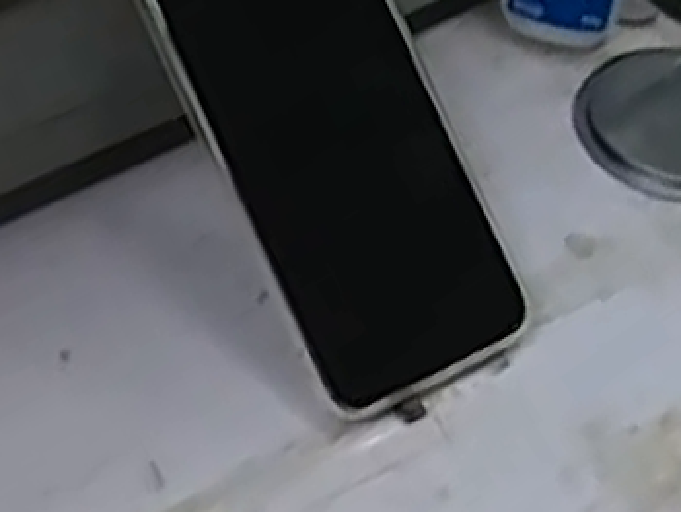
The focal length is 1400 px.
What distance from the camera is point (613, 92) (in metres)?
0.548

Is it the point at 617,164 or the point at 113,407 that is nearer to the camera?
the point at 113,407

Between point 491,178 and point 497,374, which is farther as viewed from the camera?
point 491,178

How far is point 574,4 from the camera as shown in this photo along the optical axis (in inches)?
21.11

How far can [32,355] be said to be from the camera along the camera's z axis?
445 millimetres

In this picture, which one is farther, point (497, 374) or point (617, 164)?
point (617, 164)

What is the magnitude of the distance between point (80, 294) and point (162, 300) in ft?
0.087

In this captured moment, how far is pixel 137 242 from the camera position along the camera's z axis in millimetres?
472

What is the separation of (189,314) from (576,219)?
0.141 metres

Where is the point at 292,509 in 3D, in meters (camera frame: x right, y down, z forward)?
(-0.014, 0.073, 0.407)

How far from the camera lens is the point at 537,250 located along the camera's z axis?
0.478 meters

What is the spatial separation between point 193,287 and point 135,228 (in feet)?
0.107

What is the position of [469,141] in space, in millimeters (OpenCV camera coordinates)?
(47, -42, 509)

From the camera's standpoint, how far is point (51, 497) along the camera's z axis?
413 millimetres

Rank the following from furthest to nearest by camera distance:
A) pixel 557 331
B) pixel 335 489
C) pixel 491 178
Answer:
pixel 491 178 > pixel 557 331 > pixel 335 489

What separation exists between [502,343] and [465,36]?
0.504 feet

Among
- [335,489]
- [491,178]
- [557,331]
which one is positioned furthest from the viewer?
[491,178]

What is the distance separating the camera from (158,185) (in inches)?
19.14

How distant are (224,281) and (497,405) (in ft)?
0.325

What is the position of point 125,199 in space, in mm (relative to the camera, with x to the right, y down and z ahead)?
(-74, -19, 483)

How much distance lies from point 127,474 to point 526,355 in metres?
0.129

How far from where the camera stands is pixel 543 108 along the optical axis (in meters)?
0.534

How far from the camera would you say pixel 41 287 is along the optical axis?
18.14 inches
